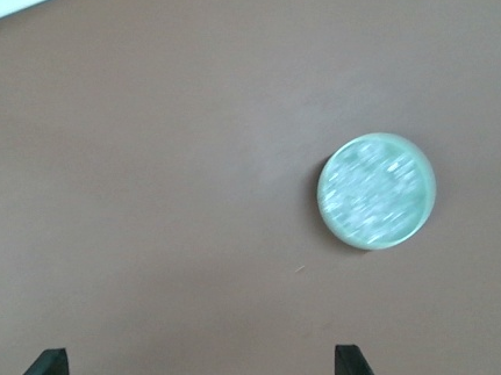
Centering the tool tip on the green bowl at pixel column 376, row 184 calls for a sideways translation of 19.0 centimeters right.
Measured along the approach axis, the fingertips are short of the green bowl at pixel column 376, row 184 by 39.0 centimeters.
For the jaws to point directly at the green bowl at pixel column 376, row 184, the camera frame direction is up.
